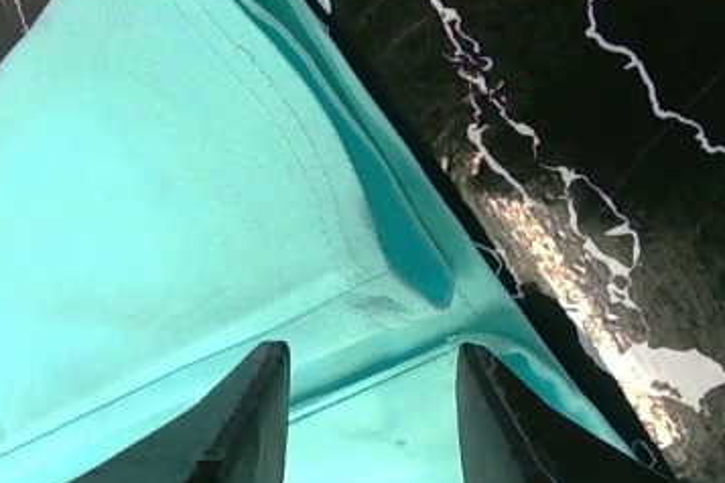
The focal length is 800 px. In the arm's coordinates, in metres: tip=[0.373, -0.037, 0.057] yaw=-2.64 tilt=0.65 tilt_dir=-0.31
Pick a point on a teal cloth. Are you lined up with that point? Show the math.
Teal cloth: at (175, 187)
Going straight down, the gripper lands at: (427, 305)
Gap right in the image ≈ -0.069 m
Gap up in the image ≈ 0.016 m
Image right, in the arm's axes = (cos(yaw), sin(yaw)) = (cos(-2.64), sin(-2.64)) = (-0.877, -0.481)
Image up, in the arm's axes = (-sin(yaw), cos(yaw)) = (0.481, -0.877)
Move = gap right · image right + gap up · image up = -0.069 · (-0.877, -0.481) + 0.016 · (0.481, -0.877) = (0.068, 0.019) m
New position = tip + move = (0.373, -0.037) + (0.068, 0.019) = (0.441, -0.018) m
Distance to move = √(0.068² + 0.019²) = 0.071 m
Lined up (within 0.02 m)? 0.071 ≥ 0.02, so no
